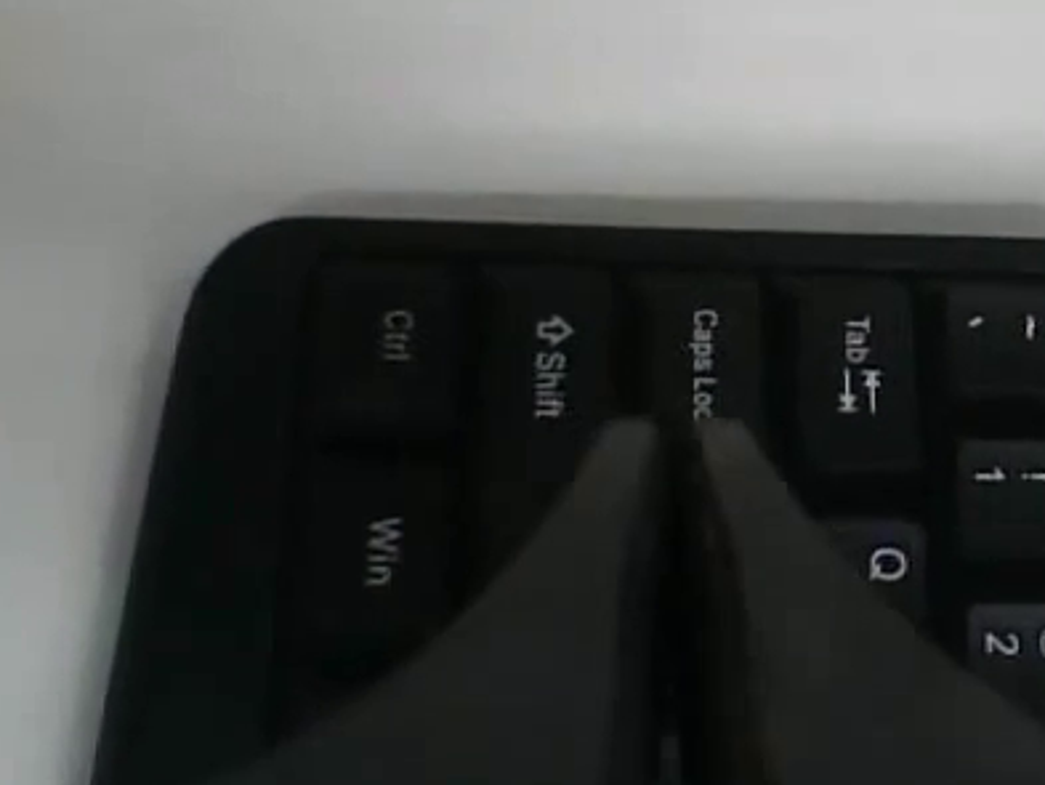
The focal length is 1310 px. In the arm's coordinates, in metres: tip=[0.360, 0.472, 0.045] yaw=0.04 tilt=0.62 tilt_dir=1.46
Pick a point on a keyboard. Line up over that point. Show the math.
Keyboard: at (1035, 435)
Where the gripper would land: (614, 577)
Error right in the picture ≈ 0.050 m
Error up in the picture ≈ 0.018 m
Picture right, in the arm's axes = (cos(yaw), sin(yaw)) = (cos(0.04), sin(0.04)) = (0.999, 0.040)
Picture up, in the arm's axes = (-sin(yaw), cos(yaw)) = (-0.040, 0.999)
Move = error right × picture right + error up × picture up = 0.050 × (0.999, 0.040) + 0.018 × (-0.040, 0.999) = (0.049, 0.020) m
New position = tip + move = (0.360, 0.472) + (0.049, 0.020) = (0.409, 0.492) m
Distance to move = √(0.049² + 0.020²) = 0.053 m
Already lined up (within 0.02 m)? 0.053 ≥ 0.02, so no
